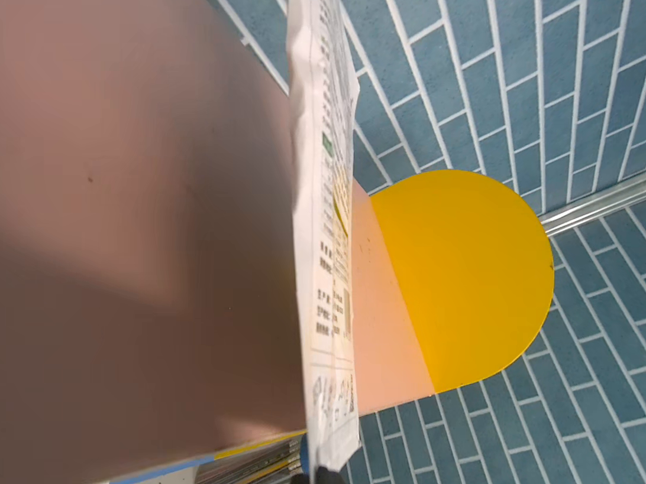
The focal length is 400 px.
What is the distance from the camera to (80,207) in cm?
8.6

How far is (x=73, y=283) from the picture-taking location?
0.255 ft

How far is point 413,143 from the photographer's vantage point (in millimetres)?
516

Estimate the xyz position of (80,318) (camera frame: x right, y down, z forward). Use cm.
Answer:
(-4.7, 1.4, 7.6)

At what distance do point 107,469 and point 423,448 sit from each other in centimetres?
74.3

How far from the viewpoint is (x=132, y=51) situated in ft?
0.408

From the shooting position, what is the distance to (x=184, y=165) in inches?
4.97

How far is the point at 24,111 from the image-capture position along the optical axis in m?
0.082

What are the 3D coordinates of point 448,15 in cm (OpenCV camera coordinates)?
(11.8, -20.0, 38.4)

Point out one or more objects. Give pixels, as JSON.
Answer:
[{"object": "white printed seed bag", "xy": [322, 180]}]

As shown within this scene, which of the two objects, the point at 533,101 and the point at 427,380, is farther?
the point at 533,101

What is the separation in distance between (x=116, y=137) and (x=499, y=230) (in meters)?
0.341

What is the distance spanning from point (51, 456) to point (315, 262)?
0.182 feet

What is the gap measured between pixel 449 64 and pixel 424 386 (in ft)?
1.016

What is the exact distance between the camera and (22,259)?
0.071 metres

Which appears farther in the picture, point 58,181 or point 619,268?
point 619,268

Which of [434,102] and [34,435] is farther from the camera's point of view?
[434,102]

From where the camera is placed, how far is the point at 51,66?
0.094 meters
